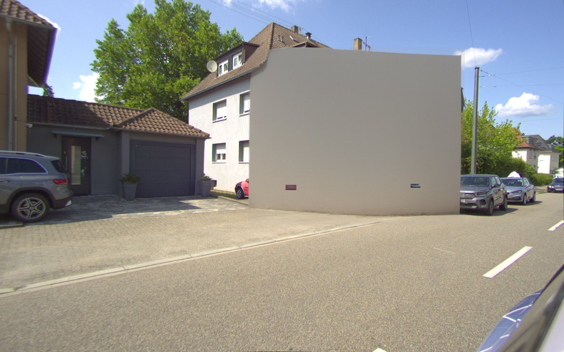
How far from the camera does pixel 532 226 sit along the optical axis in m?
8.55

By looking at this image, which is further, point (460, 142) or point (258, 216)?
point (460, 142)

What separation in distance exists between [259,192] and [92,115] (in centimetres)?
793

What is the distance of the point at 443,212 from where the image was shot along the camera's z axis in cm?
1173

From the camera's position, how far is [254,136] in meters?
16.6

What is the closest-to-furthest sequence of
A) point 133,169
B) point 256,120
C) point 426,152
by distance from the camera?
point 133,169, point 256,120, point 426,152

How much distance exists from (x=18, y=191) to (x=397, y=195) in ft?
56.9

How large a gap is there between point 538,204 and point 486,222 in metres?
9.30

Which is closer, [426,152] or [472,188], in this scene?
[472,188]

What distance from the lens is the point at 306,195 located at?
16.0m

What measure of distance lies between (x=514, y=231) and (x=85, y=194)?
1469 centimetres

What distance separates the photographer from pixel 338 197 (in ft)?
50.0

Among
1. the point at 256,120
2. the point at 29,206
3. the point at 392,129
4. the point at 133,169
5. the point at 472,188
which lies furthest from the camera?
the point at 392,129

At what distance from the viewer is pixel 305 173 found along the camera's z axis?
17509 millimetres

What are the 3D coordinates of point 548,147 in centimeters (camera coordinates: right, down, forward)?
(6586, -585, 7103)

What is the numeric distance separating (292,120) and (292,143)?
130 cm

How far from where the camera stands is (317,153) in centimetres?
1829

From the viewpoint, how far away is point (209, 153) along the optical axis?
20.8 meters

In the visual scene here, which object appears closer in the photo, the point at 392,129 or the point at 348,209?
the point at 348,209

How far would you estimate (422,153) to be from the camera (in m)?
27.7

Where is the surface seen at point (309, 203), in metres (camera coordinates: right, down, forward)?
(1.42, 1.33, 13.16)

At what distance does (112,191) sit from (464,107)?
33034 millimetres

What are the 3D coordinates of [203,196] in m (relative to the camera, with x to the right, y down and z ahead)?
(-3.55, 1.09, 13.81)
